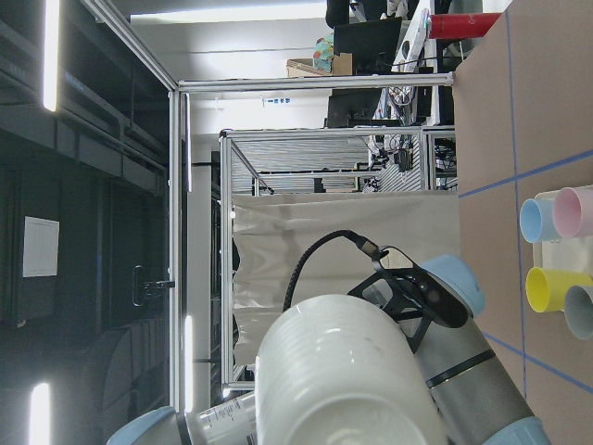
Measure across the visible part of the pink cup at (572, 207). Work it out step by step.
Actual size ≈ 7.1 cm
Endpoints: (572, 188), (572, 236)
Size in the image = 236 - 188 = 48 px
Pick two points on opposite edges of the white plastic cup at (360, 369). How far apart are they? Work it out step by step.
Actual size ≈ 8.1 cm
Endpoints: (256, 369), (418, 369)
Size in the image = 418 - 256 = 162 px
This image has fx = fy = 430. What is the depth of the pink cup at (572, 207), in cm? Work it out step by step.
Distance = focal length · actual size / size in the image = 430 · 7.1 / 48 = 63.6 cm
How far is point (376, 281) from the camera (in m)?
0.411
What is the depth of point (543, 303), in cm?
71.4
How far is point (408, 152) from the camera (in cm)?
213.1
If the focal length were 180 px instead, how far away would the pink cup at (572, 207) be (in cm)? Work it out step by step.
Distance = focal length · actual size / size in the image = 180 · 7.1 / 48 = 26.6 cm
